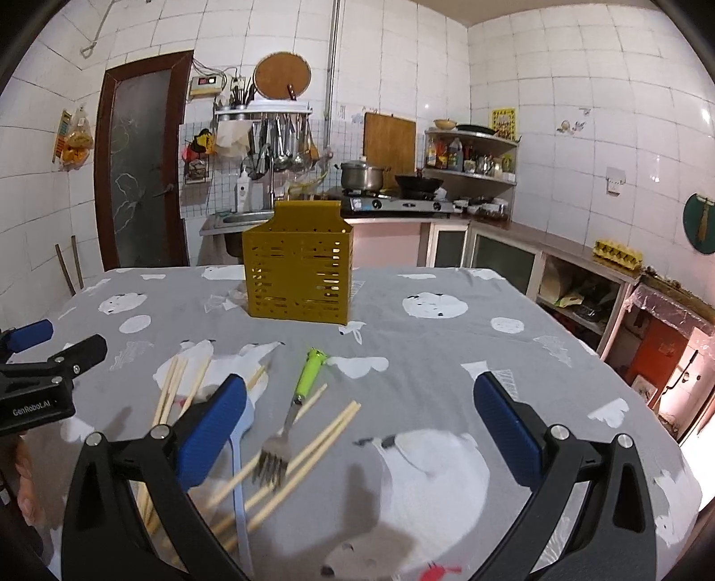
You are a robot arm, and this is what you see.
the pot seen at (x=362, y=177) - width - 23.2 cm
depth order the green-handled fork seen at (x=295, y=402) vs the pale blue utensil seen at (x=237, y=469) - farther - the green-handled fork
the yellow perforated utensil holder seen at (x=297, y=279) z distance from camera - 37.3 cm
